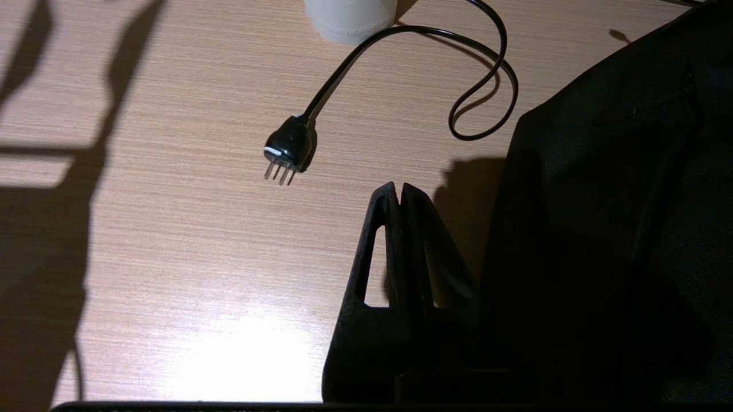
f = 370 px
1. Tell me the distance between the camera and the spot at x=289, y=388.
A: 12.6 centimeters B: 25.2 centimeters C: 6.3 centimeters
B: 25.2 centimeters
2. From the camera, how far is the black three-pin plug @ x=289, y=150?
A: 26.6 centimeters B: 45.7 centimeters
A: 26.6 centimeters
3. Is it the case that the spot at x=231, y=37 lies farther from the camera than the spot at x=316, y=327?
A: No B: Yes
B: Yes
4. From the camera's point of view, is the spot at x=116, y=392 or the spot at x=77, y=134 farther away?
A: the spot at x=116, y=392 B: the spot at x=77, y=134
B: the spot at x=77, y=134
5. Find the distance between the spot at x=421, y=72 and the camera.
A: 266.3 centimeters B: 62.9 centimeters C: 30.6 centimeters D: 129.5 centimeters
C: 30.6 centimeters
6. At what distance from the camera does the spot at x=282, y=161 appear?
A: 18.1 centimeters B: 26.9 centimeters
B: 26.9 centimeters
